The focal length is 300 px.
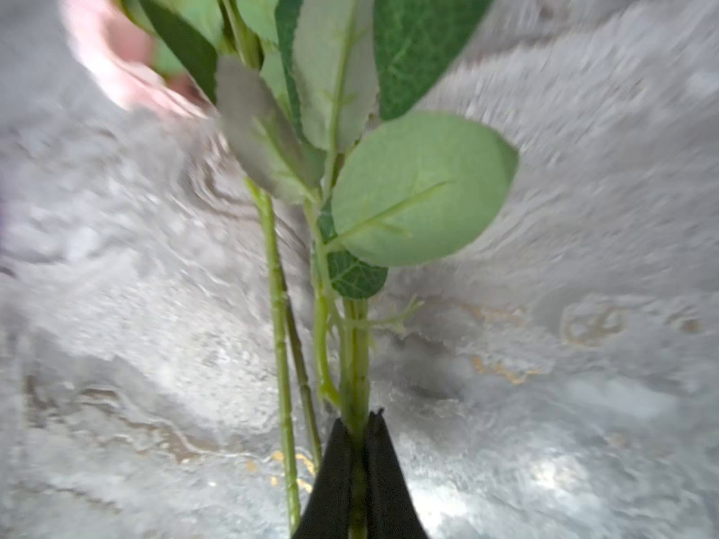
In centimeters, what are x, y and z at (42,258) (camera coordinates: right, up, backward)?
(-19.9, 0.6, -19.0)

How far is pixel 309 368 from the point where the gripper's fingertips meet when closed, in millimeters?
50

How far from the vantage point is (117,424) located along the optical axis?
0.163m

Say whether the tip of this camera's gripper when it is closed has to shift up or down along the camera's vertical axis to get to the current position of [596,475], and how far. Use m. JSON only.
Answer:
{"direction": "down", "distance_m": 0.022}

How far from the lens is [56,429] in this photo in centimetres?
17.4

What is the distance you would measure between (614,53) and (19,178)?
1.118 ft

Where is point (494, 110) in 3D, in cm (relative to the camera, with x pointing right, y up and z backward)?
(5.9, 6.5, -13.0)

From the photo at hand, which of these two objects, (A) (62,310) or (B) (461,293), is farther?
(A) (62,310)

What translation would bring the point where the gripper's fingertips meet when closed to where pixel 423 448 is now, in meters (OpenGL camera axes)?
(0.025, -0.020, -0.029)

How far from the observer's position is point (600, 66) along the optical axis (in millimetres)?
122

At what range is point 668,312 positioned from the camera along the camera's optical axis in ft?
0.363

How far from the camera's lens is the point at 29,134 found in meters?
0.202

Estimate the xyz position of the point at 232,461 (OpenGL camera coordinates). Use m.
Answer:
(-0.060, -0.085, -0.145)

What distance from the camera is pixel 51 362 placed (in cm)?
18.0

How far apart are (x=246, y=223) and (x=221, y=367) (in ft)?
0.224

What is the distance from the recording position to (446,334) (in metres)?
0.126

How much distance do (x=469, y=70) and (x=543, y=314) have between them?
10.4 cm

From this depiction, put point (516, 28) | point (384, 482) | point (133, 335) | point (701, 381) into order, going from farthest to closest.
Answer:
point (133, 335)
point (516, 28)
point (701, 381)
point (384, 482)

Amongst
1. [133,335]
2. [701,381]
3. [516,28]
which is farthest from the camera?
[133,335]

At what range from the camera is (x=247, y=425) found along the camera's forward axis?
0.145 metres

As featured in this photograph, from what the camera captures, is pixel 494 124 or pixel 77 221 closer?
pixel 494 124

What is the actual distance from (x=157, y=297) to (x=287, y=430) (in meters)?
0.099

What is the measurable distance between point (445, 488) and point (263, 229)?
5.23 inches

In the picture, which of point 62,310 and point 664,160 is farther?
point 62,310

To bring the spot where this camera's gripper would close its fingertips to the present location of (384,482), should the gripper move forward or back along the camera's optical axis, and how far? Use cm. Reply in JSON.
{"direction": "back", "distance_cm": 2.8}

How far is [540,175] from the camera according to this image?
0.404ft

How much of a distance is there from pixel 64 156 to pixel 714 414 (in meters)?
0.347
